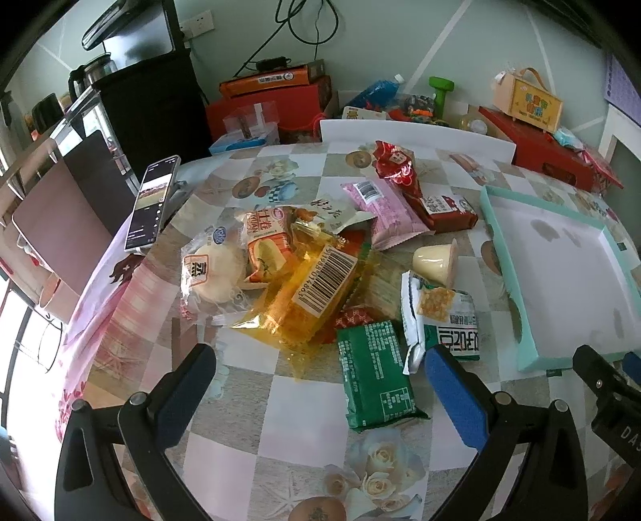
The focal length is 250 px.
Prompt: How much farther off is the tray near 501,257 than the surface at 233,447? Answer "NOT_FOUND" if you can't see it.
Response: Around 2.4 inches.

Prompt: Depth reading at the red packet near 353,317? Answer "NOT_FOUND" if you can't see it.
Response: Around 7.0 inches.

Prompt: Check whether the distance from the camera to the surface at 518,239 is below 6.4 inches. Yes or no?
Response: No.

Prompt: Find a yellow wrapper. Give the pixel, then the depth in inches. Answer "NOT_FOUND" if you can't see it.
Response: 317,293, 6.3 inches

